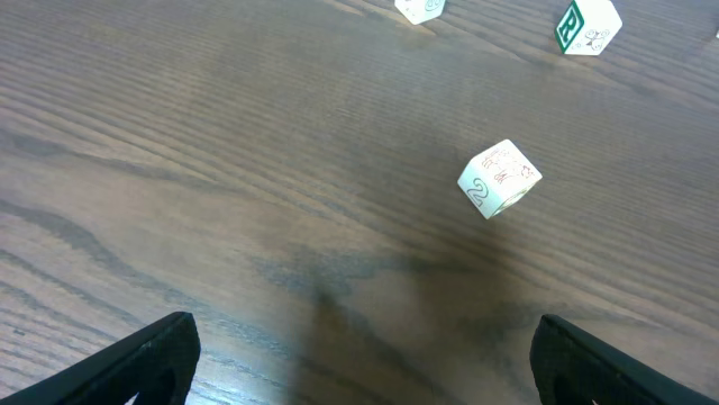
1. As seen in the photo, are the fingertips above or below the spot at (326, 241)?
In the photo, the fingertips are below the spot at (326, 241).
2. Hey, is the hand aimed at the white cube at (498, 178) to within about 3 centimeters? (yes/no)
No
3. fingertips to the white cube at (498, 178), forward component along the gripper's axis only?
About 12.0 centimeters, forward only.
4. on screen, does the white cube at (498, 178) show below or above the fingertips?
In the image, the white cube at (498, 178) is above the fingertips.
